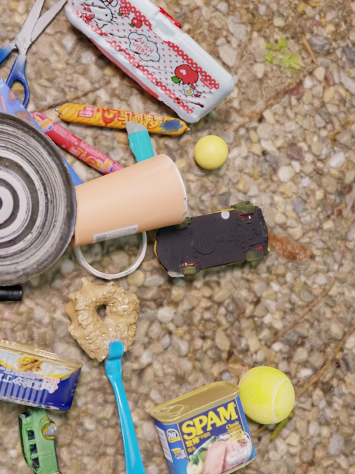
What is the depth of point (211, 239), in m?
0.68
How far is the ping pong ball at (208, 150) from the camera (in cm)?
71.4
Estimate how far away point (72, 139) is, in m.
0.67
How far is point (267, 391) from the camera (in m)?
0.66
